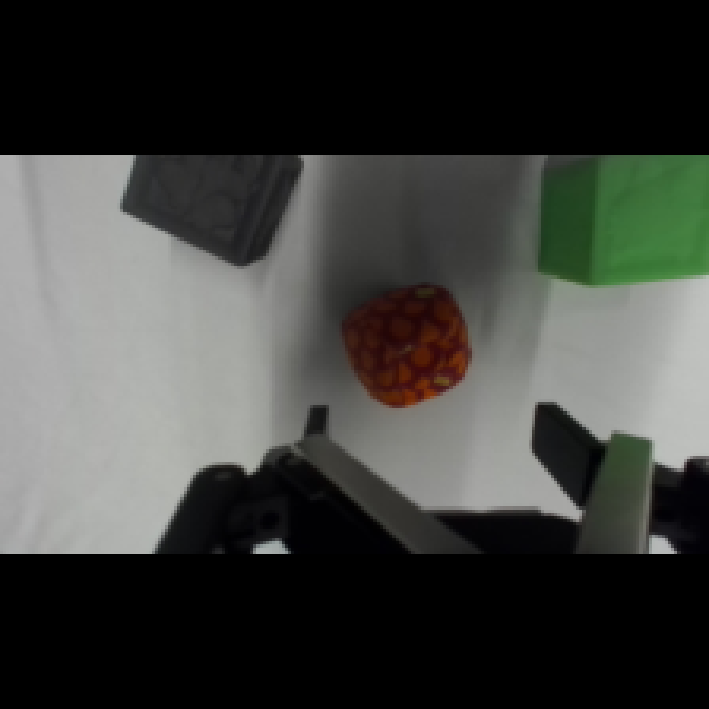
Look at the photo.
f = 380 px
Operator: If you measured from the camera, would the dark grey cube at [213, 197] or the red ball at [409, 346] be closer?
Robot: the dark grey cube
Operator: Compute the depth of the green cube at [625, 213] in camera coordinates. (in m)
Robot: 0.170 metres
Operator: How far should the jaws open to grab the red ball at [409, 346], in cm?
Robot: 6.3 centimetres
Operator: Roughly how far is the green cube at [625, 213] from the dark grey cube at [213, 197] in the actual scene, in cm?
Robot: 18.0 centimetres
